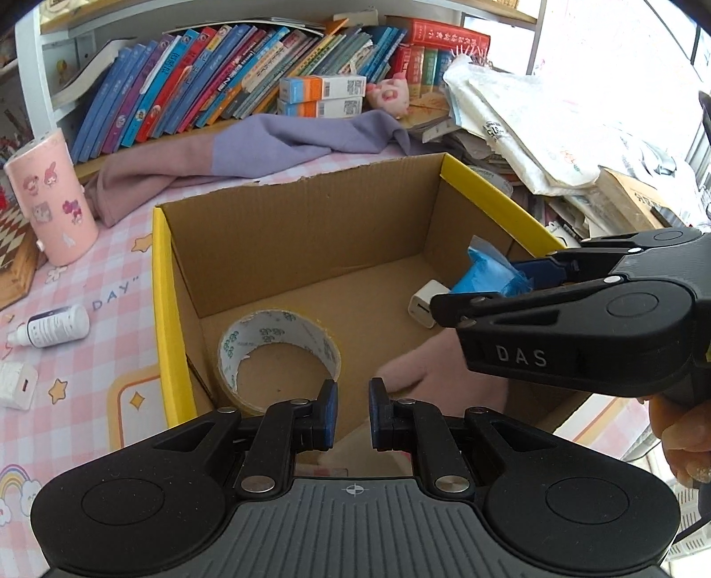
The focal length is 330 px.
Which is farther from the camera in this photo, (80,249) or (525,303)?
(80,249)

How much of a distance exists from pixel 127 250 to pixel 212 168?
167 millimetres

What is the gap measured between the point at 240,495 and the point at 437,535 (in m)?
0.04

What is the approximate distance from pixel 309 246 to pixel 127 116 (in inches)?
18.73

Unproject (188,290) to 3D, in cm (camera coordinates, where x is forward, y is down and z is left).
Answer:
(24.1, -1.3, 13.4)

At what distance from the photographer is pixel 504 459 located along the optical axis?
6.5 cm

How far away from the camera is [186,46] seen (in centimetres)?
36.5

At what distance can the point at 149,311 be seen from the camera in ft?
0.90

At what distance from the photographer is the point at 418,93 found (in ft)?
1.89

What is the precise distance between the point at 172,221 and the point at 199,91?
426 millimetres

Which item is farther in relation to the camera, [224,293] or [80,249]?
[80,249]

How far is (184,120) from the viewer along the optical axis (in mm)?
465

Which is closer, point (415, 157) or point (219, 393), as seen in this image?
point (219, 393)

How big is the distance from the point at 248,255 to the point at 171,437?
193 millimetres

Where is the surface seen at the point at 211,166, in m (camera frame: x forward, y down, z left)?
(0.405, -0.198, 0.204)

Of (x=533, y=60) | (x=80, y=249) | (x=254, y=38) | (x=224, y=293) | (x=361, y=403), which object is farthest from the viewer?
(x=533, y=60)

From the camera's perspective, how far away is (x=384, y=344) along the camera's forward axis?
272 mm

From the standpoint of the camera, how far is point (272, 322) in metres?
0.24

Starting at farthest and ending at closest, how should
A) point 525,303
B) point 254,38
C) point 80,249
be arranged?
point 254,38, point 80,249, point 525,303

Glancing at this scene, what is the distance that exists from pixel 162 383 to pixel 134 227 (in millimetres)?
355

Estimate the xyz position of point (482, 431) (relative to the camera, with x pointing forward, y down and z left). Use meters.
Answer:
(0.080, 0.033, -0.034)

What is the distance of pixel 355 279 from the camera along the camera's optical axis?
0.32m

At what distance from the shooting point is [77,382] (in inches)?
8.40
